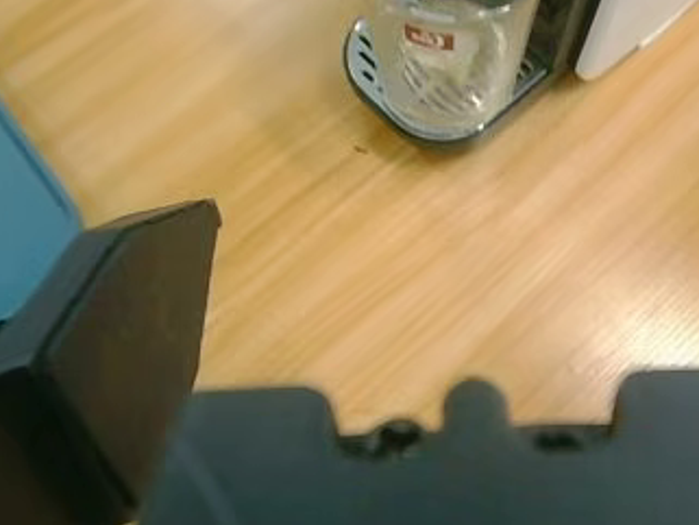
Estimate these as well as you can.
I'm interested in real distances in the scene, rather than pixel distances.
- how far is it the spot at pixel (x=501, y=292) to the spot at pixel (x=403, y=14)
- The distance from the spot at pixel (x=501, y=292) to the spot at pixel (x=403, y=14) is 5.3 inches.
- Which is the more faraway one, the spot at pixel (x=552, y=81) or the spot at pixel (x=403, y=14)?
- For the spot at pixel (x=552, y=81) versus the spot at pixel (x=403, y=14), the deeper object is the spot at pixel (x=552, y=81).
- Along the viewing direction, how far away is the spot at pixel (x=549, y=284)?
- From the lens, the spot at pixel (x=549, y=284) is about 11.6 inches away.
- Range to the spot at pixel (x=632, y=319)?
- The camera sees the spot at pixel (x=632, y=319) at a depth of 11.2 inches.
